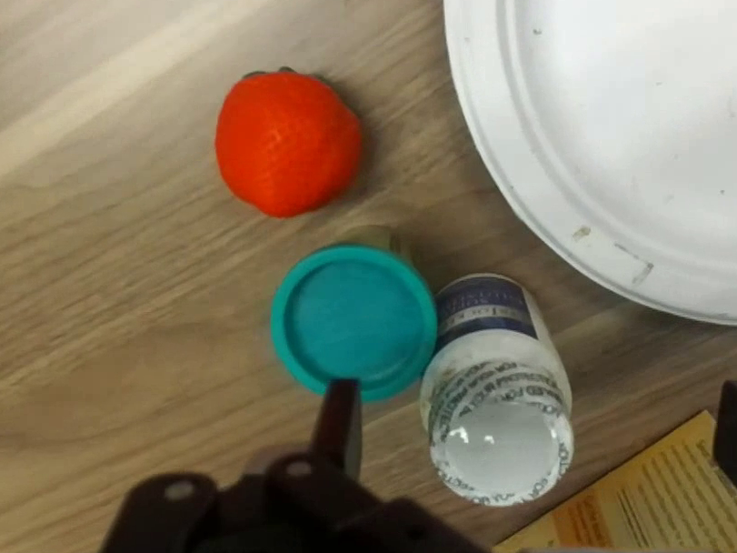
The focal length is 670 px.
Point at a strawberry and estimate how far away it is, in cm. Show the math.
Position in the image: (288, 143)
Edges: (215, 153), (362, 132)
Span in the image = √((362 − 215)² + (153 − 132)²) = 148 px
Real span ≈ 4.6 cm
Depth = focal length × real span / span in the image = 670 × 4.6 / 148 = 20.8 cm
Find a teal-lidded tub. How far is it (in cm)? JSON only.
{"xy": [353, 320], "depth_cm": 20.6}
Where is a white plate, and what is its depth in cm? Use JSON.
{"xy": [677, 143], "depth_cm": 23.0}
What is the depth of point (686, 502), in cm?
23.8
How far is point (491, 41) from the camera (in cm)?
20.4
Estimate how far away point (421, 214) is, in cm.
24.4
